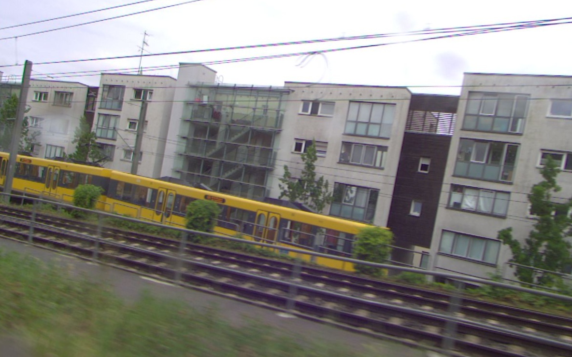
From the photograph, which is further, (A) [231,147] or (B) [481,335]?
(A) [231,147]

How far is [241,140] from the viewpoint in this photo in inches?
1474

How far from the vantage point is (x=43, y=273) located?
6.03 meters

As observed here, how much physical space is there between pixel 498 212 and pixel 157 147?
28042 millimetres

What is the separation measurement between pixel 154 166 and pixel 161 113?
4.49 metres

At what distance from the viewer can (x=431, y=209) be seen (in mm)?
30280

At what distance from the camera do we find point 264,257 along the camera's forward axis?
626 inches

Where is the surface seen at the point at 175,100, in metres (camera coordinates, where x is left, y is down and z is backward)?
(9.24, -6.27, -40.54)

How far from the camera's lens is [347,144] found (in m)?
33.6

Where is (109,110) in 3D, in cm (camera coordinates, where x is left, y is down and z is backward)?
(1676, -618, -4581)

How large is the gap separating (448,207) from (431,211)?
65.7 inches

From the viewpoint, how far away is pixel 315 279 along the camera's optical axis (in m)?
11.8

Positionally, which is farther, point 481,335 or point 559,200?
point 559,200

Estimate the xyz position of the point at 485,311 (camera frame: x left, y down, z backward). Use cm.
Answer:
(-410, 264, -964)

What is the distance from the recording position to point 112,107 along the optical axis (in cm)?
4605

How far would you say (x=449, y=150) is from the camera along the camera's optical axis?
30241mm

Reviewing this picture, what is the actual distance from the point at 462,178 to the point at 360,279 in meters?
18.1

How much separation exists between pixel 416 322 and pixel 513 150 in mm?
23457

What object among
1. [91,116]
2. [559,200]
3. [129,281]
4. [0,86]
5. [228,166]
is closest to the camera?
[129,281]

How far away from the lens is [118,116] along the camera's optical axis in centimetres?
4543

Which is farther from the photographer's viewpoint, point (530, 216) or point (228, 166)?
point (228, 166)

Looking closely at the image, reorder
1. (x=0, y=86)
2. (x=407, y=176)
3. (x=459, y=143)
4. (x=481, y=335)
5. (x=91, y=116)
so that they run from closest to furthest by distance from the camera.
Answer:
1. (x=481, y=335)
2. (x=459, y=143)
3. (x=407, y=176)
4. (x=91, y=116)
5. (x=0, y=86)

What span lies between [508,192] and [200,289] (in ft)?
76.6
